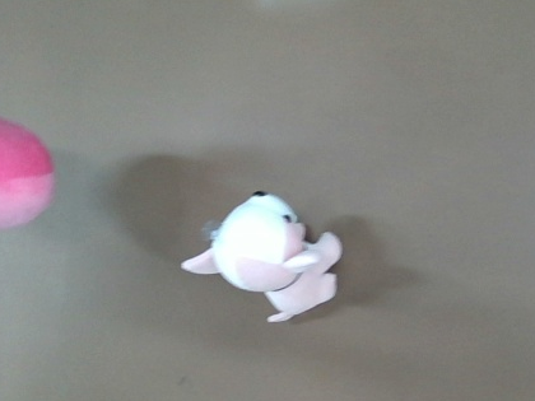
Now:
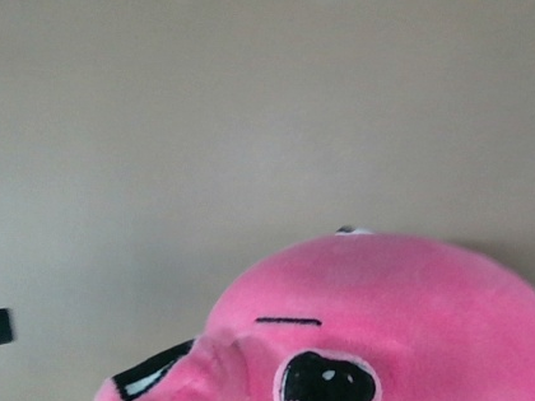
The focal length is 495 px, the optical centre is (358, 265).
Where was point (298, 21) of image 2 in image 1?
[241, 25]
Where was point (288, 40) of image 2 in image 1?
[231, 40]
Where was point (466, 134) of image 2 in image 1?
[370, 130]
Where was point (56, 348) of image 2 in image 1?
out of view
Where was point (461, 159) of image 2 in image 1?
[364, 150]
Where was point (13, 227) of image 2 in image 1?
out of view
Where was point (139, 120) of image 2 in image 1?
[89, 96]
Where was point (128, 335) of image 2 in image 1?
[57, 295]
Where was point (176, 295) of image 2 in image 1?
[109, 258]
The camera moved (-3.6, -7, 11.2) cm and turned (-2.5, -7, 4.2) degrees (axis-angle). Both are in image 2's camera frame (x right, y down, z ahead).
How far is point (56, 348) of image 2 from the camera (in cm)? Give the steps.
Same point in image 1: out of view, so can't triangulate
Depth ≈ 96.3 cm
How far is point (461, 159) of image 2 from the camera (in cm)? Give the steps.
Same point in image 1: (364, 150)
Lens distortion: small
Without the rotation = (364, 150) rotated by (2.5, 7, -4.2) degrees = (416, 124)
Disparity in x = 416 - 461 = -45 px
Pixels from centre = 416 - 358 = 58 px
Depth = (focal length * move right - pixels from centre * move ahead) / disparity = (495 * (-3.6) - 58 * 11.2) / (-45) = (-1782 - 649.6) / (-45) = -2431.6 / (-45) = 54.0 cm
